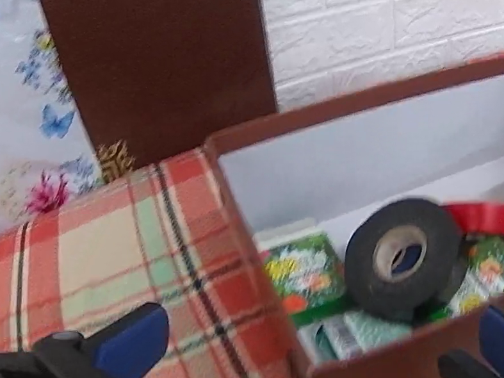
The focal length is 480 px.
**Question:** how wide the black tape roll @ column 405, row 262 is?
**Answer:** Close to 7.4 cm.

**Question:** What's the depth to the red tape roll @ column 490, row 218?
**Answer:** 27.6 cm.

